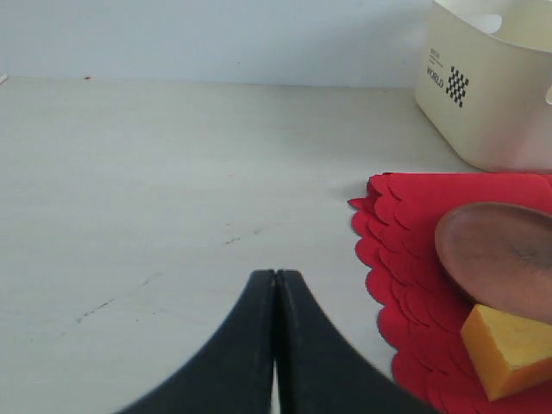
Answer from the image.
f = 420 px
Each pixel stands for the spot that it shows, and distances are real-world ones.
The distance of the spot at pixel [439, 226] from the spot at pixel [495, 290] is about 0.069 meters.
The distance between the lens and the spot at pixel [294, 51] is 0.647 meters.
The spot at pixel [26, 83] sits 0.649 meters from the camera.
The camera sees the spot at pixel [495, 290] at a depth of 0.331 meters.
Measured from the camera, the farther of the spot at pixel [213, 316] and the spot at pixel [476, 392] is the spot at pixel [213, 316].
